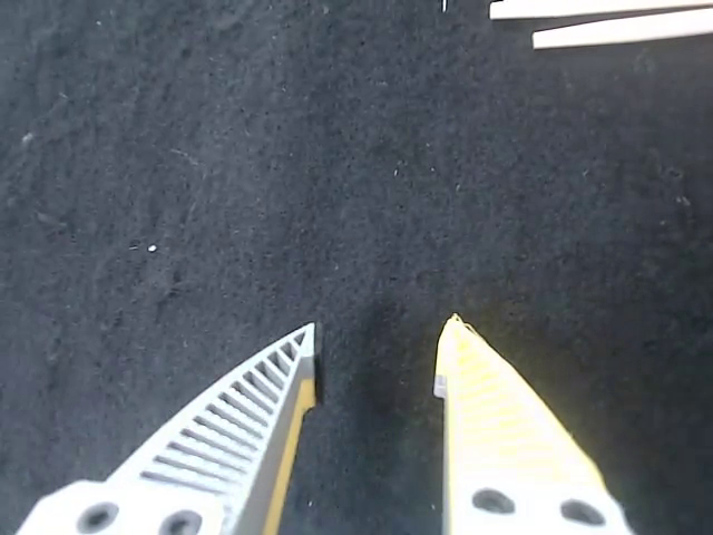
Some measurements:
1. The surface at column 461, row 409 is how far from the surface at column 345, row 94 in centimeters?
9.6
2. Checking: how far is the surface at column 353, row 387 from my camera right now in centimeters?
14.0
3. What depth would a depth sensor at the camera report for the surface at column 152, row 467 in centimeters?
8.1
